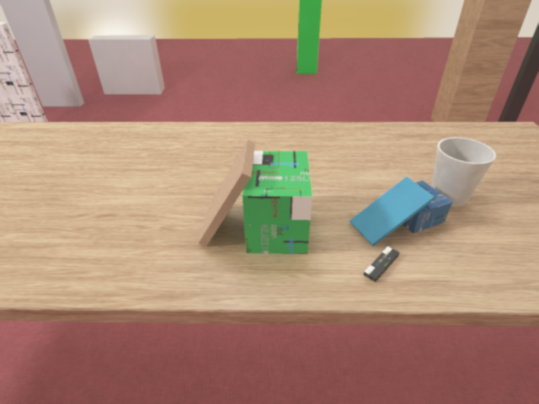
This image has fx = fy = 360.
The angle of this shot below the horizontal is 38°.
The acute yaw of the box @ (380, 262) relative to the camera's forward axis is 43°.
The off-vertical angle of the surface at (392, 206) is 60°.
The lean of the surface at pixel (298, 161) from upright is 90°.
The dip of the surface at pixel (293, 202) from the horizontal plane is 90°.
